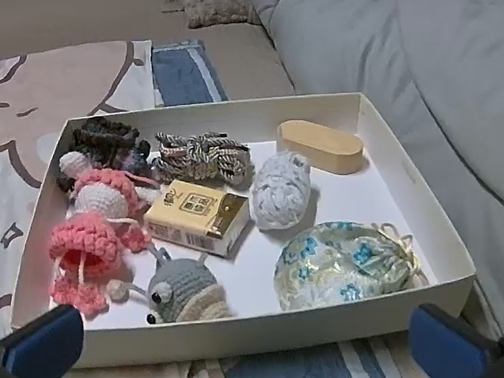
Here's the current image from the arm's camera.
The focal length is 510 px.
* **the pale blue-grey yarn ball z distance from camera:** 42 centimeters
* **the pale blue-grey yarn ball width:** 5 centimeters
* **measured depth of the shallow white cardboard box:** 47 centimeters
